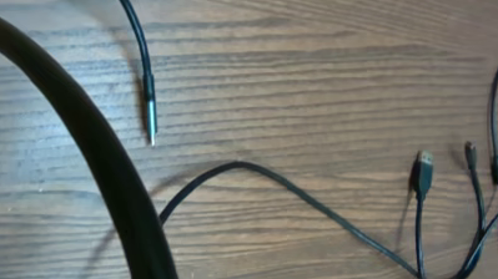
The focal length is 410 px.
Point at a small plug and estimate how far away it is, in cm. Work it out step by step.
Position in the image: (422, 166)
Opposite edges: (418, 197), (424, 151)
Span in the image = sqrt((424 - 418)^2 + (197 - 151)^2) = 46 px
Physical span: about 4.4 cm
Depth = focal length * physical span / span in the image = 410 * 4.4 / 46 = 39.2 cm
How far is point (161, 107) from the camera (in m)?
0.261
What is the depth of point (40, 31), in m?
0.226
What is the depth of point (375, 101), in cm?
35.1
